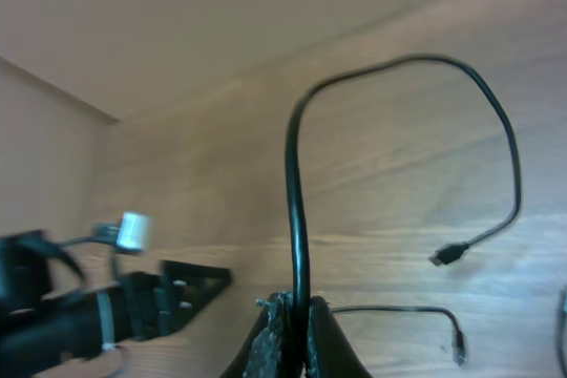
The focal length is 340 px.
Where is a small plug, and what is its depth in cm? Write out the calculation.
Pixel: (452, 251)
Opposite edges: (431, 262), (467, 244)
Span in the image = √((467 - 431)² + (262 - 244)²) = 40 px
Real span ≈ 4.9 cm
Depth = focal length × real span / span in the image = 340 × 4.9 / 40 = 41.7 cm
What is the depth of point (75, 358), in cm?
30.4
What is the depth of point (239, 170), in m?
0.659
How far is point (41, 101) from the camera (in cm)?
86.6
